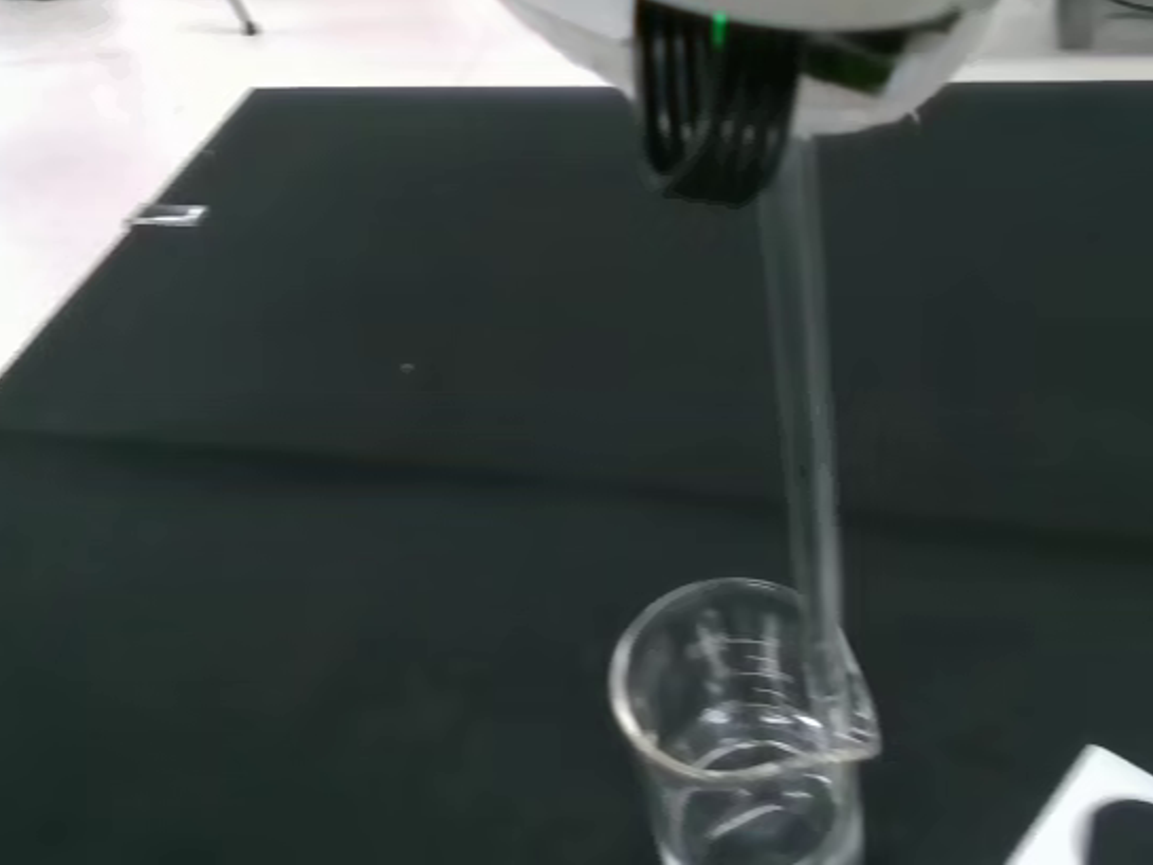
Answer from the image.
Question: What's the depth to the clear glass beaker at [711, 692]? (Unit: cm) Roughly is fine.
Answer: 41 cm

